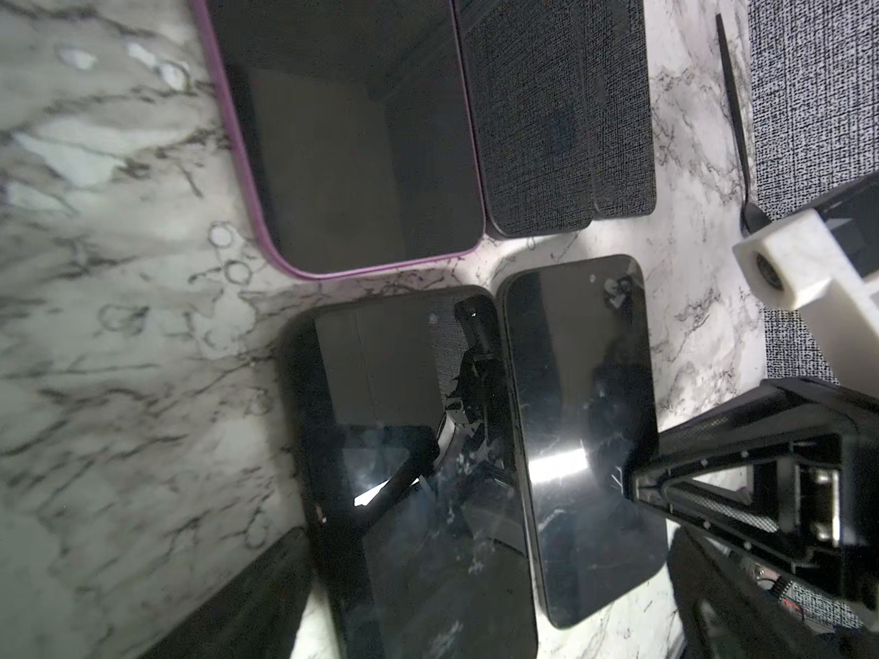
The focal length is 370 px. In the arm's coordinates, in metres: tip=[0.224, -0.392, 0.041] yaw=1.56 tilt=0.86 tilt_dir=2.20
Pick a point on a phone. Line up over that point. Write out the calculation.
Phone: pixel (338, 78)
Spot straight below the gripper: (426, 516)
Gap right in the picture ≈ -0.026 m
Gap up in the picture ≈ 0.114 m
Picture right, in the arm's axes = (cos(yaw), sin(yaw)) = (cos(1.56), sin(1.56)) = (0.011, 1.000)
Picture up, in the arm's axes = (-sin(yaw), cos(yaw)) = (-1.000, 0.011)
Move = gap right × picture right + gap up × picture up = -0.026 × (0.011, 1.000) + 0.114 × (-1.000, 0.011) = (-0.114, -0.025) m
Target = tip + move = (0.224, -0.392) + (-0.114, -0.025) = (0.110, -0.417) m
Length of the move = √((-0.114)² + (-0.025)²) = 0.117 m
Lined up already (within 0.02 m)? 0.117 ≥ 0.02, so no
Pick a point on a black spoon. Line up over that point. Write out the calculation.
Black spoon: pixel (752, 211)
Spot straight below the gripper: (426, 516)
Gap right in the picture ≈ 0.384 m
Gap up in the picture ≈ 0.170 m
Picture right, in the arm's axes = (cos(yaw), sin(yaw)) = (cos(1.56), sin(1.56)) = (0.011, 1.000)
Picture up, in the arm's axes = (-sin(yaw), cos(yaw)) = (-1.000, 0.011)
Move = gap right × picture right + gap up × picture up = 0.384 × (0.011, 1.000) + 0.170 × (-1.000, 0.011) = (-0.166, 0.386) m
Target = tip + move = (0.224, -0.392) + (-0.166, 0.386) = (0.058, -0.006) m
Length of the move = √((-0.166)² + 0.386²) = 0.420 m
Lined up already (within 0.02 m)? 0.420 ≥ 0.02, so no
